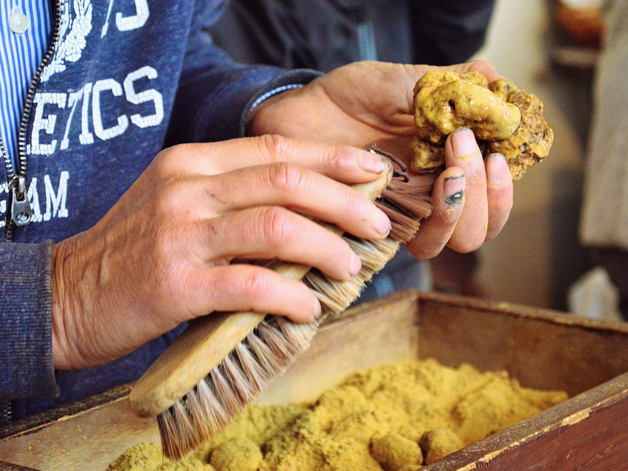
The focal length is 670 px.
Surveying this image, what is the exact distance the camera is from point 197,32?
1389mm

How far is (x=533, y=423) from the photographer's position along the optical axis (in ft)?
2.64

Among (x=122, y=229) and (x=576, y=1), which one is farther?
(x=576, y=1)

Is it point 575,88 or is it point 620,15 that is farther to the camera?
point 575,88

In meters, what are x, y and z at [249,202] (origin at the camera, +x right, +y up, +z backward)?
(-0.07, 0.03, -0.71)

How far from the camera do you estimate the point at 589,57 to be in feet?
11.6

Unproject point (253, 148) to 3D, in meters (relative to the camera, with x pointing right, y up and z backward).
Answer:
(-0.07, 0.10, -0.76)

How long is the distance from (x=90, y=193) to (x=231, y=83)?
1.09 ft

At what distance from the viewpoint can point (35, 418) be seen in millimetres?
875

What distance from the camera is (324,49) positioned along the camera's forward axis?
6.79 ft

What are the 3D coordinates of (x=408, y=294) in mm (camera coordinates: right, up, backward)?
(188, -116, -1324)

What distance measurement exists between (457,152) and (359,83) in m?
0.29

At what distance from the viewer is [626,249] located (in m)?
2.26

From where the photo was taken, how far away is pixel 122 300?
74cm

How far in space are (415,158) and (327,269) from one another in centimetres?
26

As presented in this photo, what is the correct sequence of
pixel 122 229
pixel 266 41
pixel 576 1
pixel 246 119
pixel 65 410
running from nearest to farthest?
1. pixel 122 229
2. pixel 65 410
3. pixel 246 119
4. pixel 266 41
5. pixel 576 1

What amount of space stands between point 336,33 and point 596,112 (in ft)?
3.64

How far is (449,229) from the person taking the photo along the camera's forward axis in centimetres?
92

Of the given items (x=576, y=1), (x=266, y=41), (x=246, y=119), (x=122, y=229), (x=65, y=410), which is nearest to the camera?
(x=122, y=229)

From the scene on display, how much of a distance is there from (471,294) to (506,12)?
151 centimetres

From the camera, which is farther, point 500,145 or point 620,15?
point 620,15

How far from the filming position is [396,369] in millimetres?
1213

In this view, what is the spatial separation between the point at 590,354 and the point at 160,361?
2.46 feet
